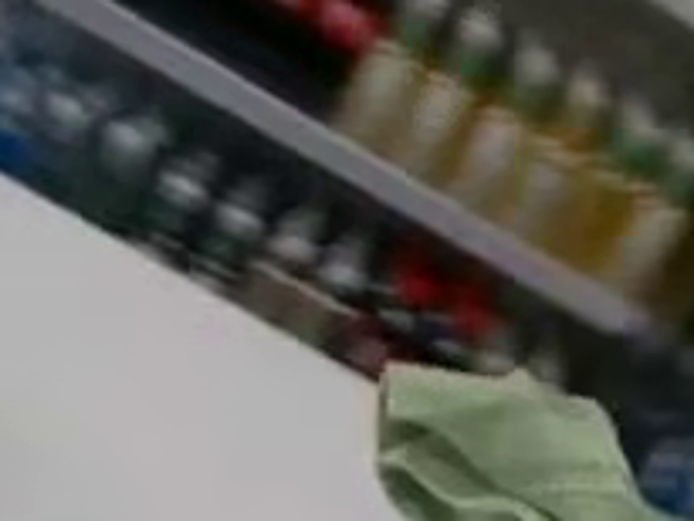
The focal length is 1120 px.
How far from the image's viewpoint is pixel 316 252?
1432 millimetres

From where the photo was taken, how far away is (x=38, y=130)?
1362mm

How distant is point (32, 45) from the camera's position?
1.53 m

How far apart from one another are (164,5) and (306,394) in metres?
0.83

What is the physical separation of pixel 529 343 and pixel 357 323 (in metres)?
0.27

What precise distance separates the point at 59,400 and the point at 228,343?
0.425ft

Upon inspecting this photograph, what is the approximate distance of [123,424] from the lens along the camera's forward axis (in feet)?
1.62

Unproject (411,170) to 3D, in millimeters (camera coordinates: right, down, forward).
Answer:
(80, -105, 1343)

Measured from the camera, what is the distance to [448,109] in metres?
1.32

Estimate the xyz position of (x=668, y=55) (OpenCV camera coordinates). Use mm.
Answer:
(451, -287, 1538)

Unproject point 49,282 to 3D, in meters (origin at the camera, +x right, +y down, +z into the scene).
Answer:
(-0.140, 0.012, 0.561)

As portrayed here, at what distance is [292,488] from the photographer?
50.9 centimetres

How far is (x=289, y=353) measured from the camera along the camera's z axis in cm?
62.4

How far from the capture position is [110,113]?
142.1cm

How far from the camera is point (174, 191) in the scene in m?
1.38

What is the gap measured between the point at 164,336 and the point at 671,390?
847 mm
